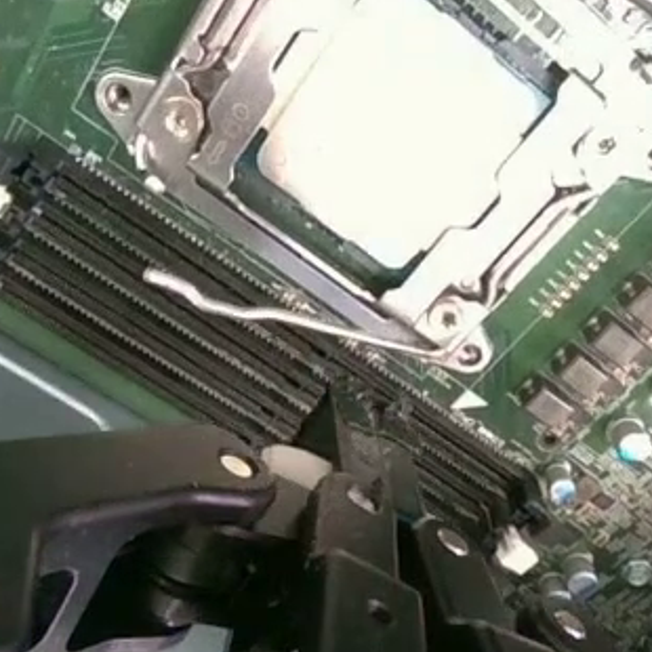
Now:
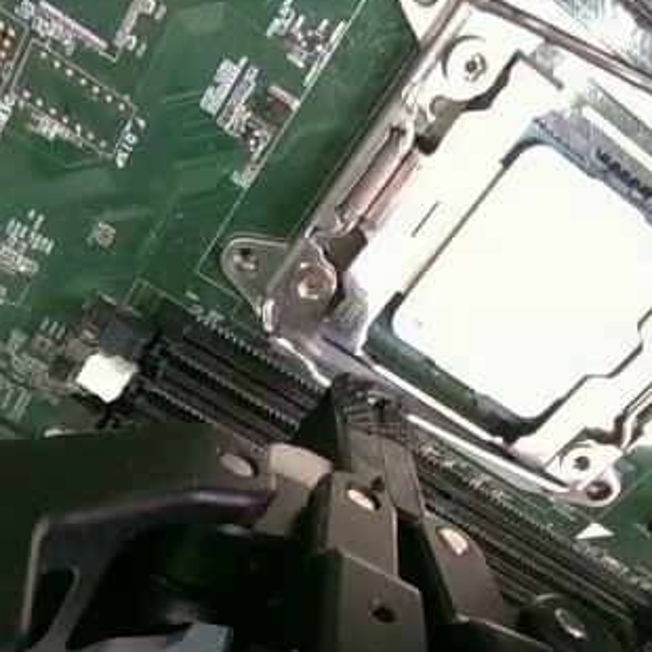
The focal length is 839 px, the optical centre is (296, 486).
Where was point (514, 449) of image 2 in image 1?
[382, 303]
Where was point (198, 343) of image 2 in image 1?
[73, 179]
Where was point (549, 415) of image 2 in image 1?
[414, 267]
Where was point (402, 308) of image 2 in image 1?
[266, 145]
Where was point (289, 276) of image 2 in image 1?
[157, 110]
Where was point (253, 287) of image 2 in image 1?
[127, 126]
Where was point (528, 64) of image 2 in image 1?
out of view
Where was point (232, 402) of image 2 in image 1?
[110, 246]
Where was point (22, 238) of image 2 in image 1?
out of view
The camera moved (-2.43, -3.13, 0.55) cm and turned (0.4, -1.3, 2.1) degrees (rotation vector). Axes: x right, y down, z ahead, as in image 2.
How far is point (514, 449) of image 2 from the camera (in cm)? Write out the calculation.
In image 1: (382, 303)
Lens distortion: small
Without the rotation = (382, 303) rotated by (-0.4, 1.3, -2.1) degrees = (394, 305)
Parallax in y = 305 - 449 = -144 px
Pixels from centre = 305 - 486 = -181 px
Depth = (focal length · move down - pixels from centre · move ahead) / parallax = (839 · (-3.13) - (-181) · 0.55) / (-144) = (-2626.07 - (-99.55)) / (-144) = -2526.52 / (-144) = 17.5 cm
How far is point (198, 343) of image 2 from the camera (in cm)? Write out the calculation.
In image 1: (73, 179)
Lens distortion: small
Without the rotation = (73, 179) rotated by (-0.4, 1.3, -2.1) degrees = (83, 195)
Parallax in y = 195 - 343 = -148 px
Pixels from centre = 195 - 486 = -291 px
Depth = (focal length · move down - pixels from centre · move ahead) / parallax = (839 · (-3.13) - (-291) · 0.55) / (-148) = (-2626.07 - (-160.05)) / (-148) = -2466.02 / (-148) = 16.7 cm
